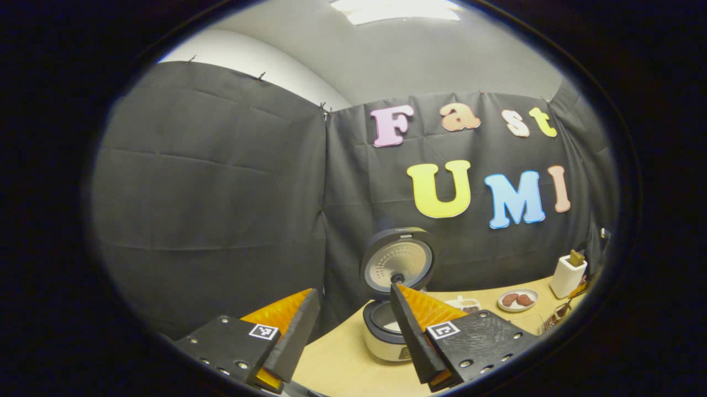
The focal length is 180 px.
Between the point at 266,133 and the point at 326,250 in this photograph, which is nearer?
the point at 266,133

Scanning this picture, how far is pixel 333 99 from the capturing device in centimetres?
230.9

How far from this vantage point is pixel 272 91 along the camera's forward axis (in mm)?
845

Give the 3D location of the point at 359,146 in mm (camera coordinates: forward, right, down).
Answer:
(1075, 33, -387)

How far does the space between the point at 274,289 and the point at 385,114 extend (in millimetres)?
1346

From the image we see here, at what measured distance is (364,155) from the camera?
1.046 m

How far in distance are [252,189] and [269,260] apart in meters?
0.388

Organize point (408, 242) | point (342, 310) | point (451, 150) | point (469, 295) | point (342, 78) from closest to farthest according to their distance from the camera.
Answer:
point (408, 242)
point (469, 295)
point (451, 150)
point (342, 310)
point (342, 78)

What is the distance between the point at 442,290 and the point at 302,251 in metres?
0.799

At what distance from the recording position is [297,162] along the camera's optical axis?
0.983 meters

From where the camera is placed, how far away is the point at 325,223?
1.066 metres

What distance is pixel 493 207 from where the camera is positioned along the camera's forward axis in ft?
2.304

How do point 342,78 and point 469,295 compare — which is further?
point 342,78

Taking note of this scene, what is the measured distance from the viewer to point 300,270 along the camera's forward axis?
854 millimetres

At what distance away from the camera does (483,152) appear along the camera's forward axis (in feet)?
2.482

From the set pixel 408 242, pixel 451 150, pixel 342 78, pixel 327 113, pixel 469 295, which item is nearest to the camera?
pixel 408 242

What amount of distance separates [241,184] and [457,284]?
1.211m

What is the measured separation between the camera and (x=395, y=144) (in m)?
0.984

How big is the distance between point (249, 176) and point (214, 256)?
446mm

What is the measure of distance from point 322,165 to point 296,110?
0.489 m

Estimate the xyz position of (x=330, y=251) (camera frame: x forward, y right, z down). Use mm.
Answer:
(1013, -145, 351)

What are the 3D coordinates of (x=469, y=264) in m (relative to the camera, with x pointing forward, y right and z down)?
(0.711, 0.592, 0.374)

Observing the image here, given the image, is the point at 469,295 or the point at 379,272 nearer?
the point at 379,272
